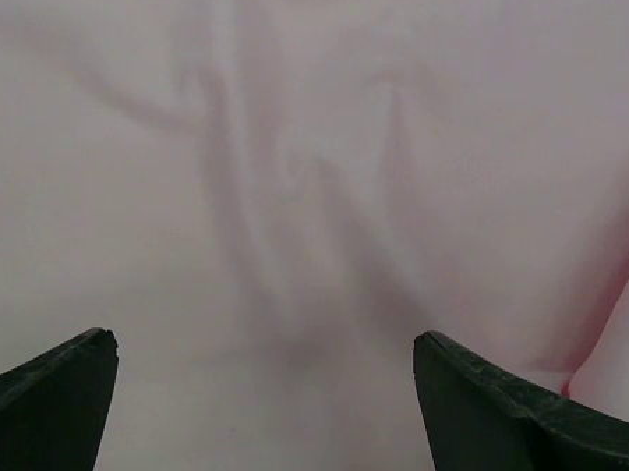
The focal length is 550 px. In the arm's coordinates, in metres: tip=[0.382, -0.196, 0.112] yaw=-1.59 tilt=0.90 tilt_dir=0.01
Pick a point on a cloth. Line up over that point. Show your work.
Cloth: at (271, 159)
Where the gripper would land: (281, 319)
Offset right in the image ≈ -0.003 m
Offset up in the image ≈ 0.069 m
Image right, in the arm's axes = (cos(yaw), sin(yaw)) = (cos(-1.59), sin(-1.59)) = (-0.019, -1.000)
Image up, in the arm's axes = (-sin(yaw), cos(yaw)) = (1.000, -0.019)
Move = offset right · image right + offset up · image up = -0.003 · (-0.019, -1.000) + 0.069 · (1.000, -0.019) = (0.069, 0.002) m
New position = tip + move = (0.382, -0.196) + (0.069, 0.002) = (0.451, -0.194) m
Distance to move = √(0.069² + 0.002²) = 0.069 m
Already lined up (within 0.02 m)? 0.069 ≥ 0.02, so no
